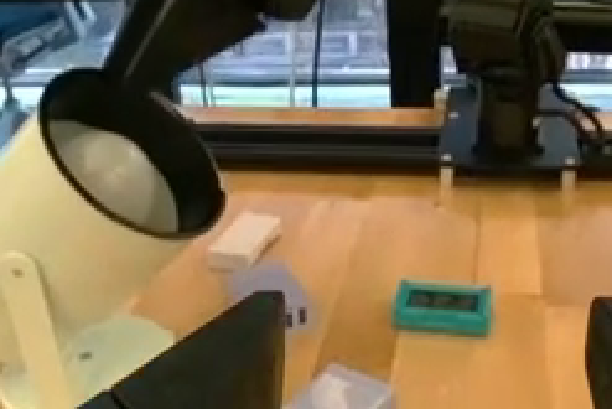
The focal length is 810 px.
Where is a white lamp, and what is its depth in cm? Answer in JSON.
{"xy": [95, 194], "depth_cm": 41.3}
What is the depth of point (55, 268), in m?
0.395
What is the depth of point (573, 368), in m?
0.482
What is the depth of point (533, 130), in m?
0.724
